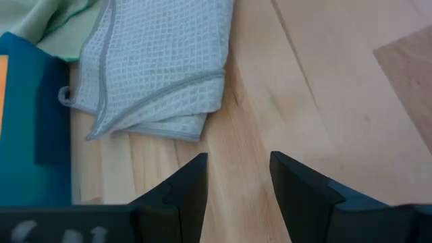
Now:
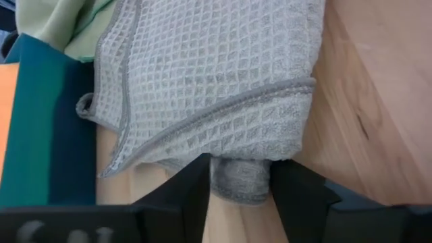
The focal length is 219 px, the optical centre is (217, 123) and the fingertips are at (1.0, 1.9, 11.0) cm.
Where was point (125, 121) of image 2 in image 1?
[103, 103]
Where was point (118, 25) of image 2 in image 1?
[97, 33]
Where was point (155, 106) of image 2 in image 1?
[128, 90]
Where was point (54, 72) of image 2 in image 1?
[36, 65]
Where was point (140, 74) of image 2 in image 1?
[116, 68]
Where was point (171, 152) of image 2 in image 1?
[142, 115]
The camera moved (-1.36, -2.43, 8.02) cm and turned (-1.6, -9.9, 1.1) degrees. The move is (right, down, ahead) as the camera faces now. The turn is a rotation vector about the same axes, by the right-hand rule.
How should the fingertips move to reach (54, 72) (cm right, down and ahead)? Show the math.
Same point in image 1: (36, 65)
Lens distortion: small
Corrected for the turn = (36, 65) rotated by (1.6, 9.9, -1.1) degrees = (90, 68)
Parallax in x = 90 - 54 = 36 px
Pixels from centre = 90 - 217 = -127 px
Depth = (focal length × move right - pixels from centre × move ahead) / parallax = (219 × (-1.36) - (-127) × 8.02) / 36 = (-297.84 - (-1018.54)) / 36 = 720.7 / 36 = 20.0 cm
Right of the camera ≈ -15.1 cm
Down from the camera ≈ -4.8 cm
Offset = (right, down, depth) - fingertips = (-15.1, -4.8, 20.0) - (1.0, 1.9, 11.0) = (-16.1, -6.7, 9.0) cm
If I closed now, would that point be between the fingertips? no
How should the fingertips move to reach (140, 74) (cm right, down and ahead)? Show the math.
Same point in image 1: (116, 68)
Lens distortion: small, but the shift is too small to rely on once the turn is undone
Depth by eye ≈ 15.3 cm
Right of the camera = (x - centre x) × depth / focal length = (140 - 217) × 15.3 / 219 = -5.4 cm
Down from the camera = (y - centre y) × depth / focal length = (74 - 123) × 15.3 / 219 = -3.4 cm
Offset = (right, down, depth) - fingertips = (-5.4, -3.4, 15.3) - (1.0, 1.9, 11.0) = (-6.4, -5.3, 4.3) cm
If I closed now, would that point be between the fingertips? no
